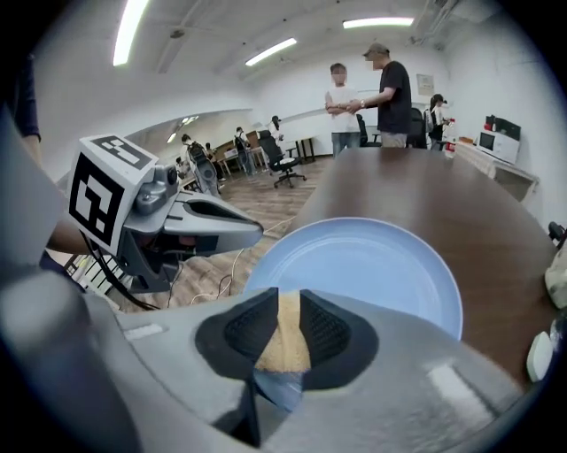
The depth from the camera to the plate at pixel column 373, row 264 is 6.6 in.
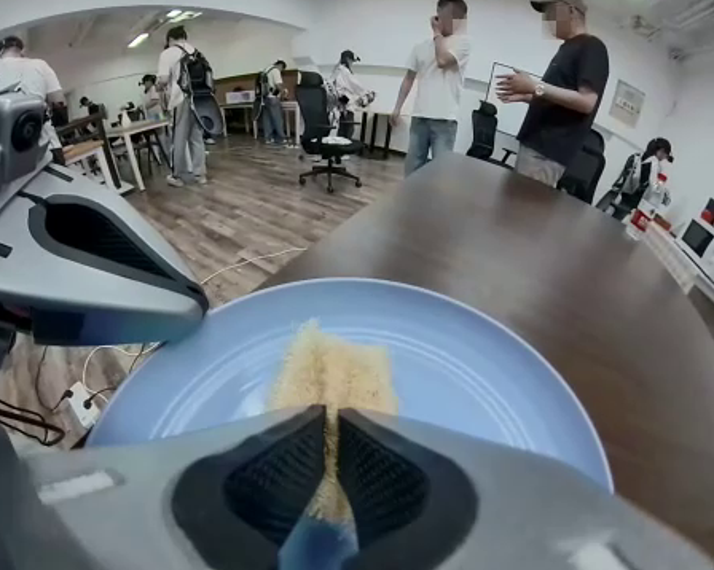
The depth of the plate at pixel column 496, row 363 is 5.6 in.
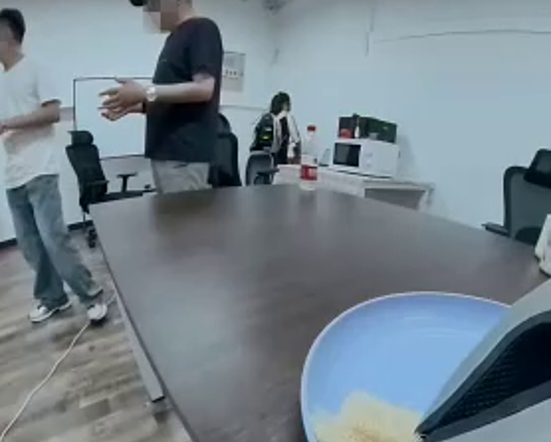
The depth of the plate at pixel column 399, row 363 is 7.3 in.
